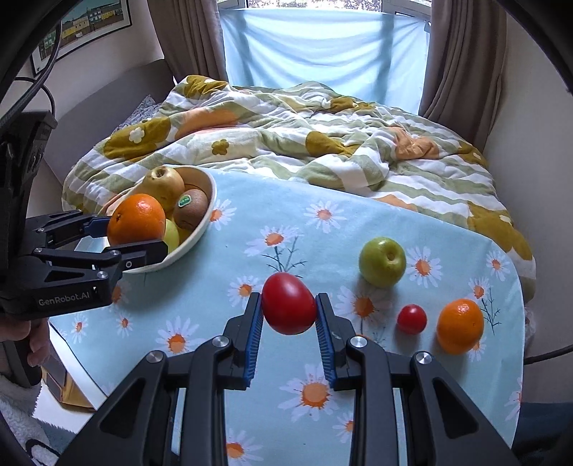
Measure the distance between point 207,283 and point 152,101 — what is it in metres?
1.474

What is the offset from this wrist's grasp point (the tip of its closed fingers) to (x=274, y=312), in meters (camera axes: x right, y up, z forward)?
(-0.007, 0.003, -0.022)

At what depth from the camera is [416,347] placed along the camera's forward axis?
7.29 inches

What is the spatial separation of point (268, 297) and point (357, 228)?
0.645ft

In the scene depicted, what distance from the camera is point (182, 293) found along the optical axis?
0.237 meters

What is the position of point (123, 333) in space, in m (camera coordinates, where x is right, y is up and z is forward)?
(-0.209, -0.112, 0.207)

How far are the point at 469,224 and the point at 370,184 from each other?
0.970 feet

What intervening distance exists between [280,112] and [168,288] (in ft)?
2.693

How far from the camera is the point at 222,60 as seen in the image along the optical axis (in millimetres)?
1019

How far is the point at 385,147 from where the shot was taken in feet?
2.005

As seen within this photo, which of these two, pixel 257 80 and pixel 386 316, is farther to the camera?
pixel 257 80

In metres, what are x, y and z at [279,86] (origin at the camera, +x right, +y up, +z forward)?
(-0.046, 1.078, 1.216)

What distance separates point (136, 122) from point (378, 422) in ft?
4.689

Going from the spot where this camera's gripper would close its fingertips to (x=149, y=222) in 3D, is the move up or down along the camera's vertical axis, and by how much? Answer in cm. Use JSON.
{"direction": "up", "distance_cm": 5.4}

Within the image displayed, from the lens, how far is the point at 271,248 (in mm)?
265

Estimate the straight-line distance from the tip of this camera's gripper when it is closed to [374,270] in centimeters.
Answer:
11.1

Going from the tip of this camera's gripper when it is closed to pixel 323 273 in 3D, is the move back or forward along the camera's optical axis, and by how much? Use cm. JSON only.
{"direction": "forward", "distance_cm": 11.3}

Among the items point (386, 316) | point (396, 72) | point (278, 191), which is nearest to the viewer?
point (386, 316)

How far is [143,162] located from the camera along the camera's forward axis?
0.680 m

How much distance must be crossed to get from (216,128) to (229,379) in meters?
0.888

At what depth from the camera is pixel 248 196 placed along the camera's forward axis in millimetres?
318

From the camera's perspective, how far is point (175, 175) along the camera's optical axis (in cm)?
28.6

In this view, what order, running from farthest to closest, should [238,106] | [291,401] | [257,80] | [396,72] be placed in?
1. [257,80]
2. [396,72]
3. [238,106]
4. [291,401]

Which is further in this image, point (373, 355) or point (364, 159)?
point (364, 159)

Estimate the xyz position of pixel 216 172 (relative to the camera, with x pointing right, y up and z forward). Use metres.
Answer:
(-0.123, 0.129, 0.360)

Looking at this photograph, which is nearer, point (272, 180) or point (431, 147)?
point (272, 180)

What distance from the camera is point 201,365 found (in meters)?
0.061
